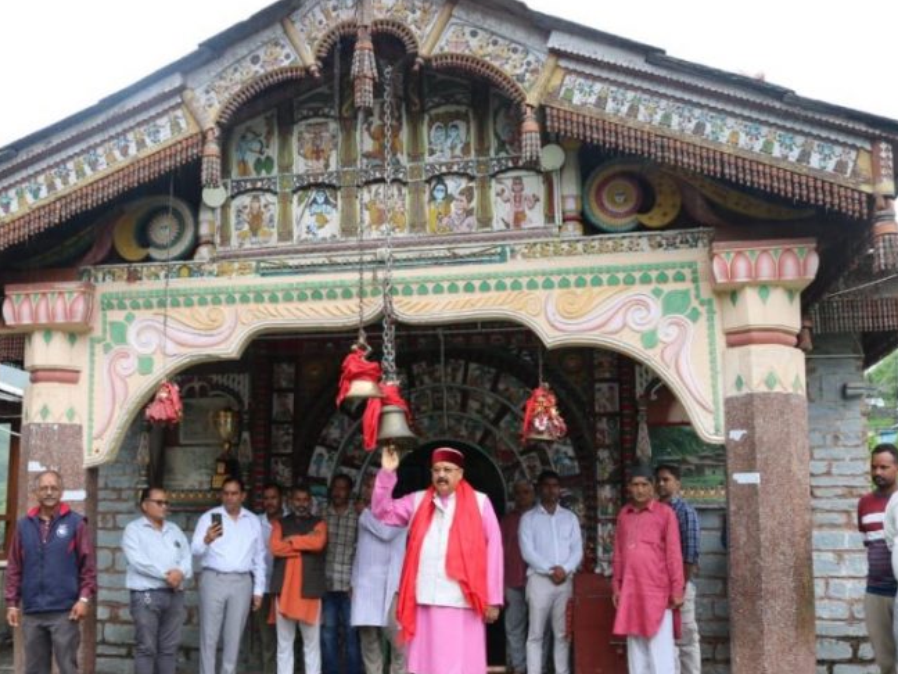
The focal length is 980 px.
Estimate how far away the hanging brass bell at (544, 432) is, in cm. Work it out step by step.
Endpoints: (522, 429), (567, 432)
Real span: about 33.8 cm
Apparent span = sqrt((567 - 522)^2 + (432 - 429)^2) = 45 px
Depth = focal length * real span / apparent span = 980 * 33.8 / 45 = 736.1 cm
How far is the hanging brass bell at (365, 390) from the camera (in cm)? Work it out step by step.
Endpoints: (345, 393), (379, 386)
Real span: about 22.7 cm
Apparent span = sqrt((379 - 345)^2 + (393 - 386)^2) = 35 px
Depth = focal length * real span / apparent span = 980 * 22.7 / 35 = 635.6 cm
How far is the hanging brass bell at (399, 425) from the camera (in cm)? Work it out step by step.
Endpoints: (395, 405), (395, 443)
Real span: about 24.2 cm
Apparent span = 443 - 405 = 38 px
Depth = focal length * real span / apparent span = 980 * 24.2 / 38 = 624.1 cm
